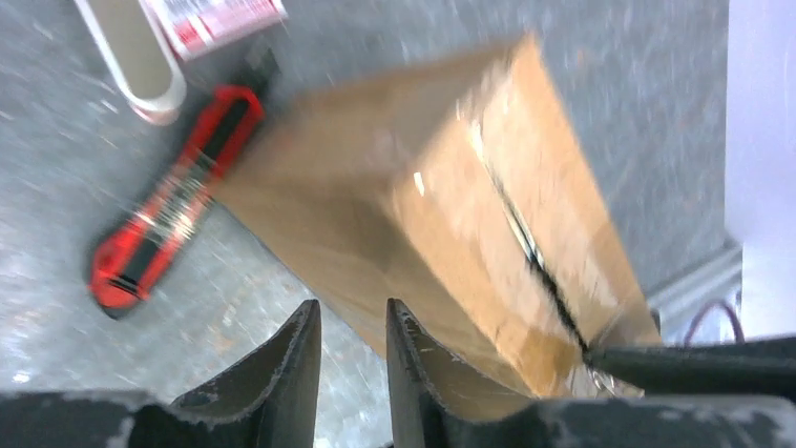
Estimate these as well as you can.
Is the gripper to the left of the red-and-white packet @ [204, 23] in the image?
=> no
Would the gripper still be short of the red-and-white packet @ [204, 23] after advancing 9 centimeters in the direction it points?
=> yes
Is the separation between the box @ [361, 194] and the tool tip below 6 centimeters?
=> yes
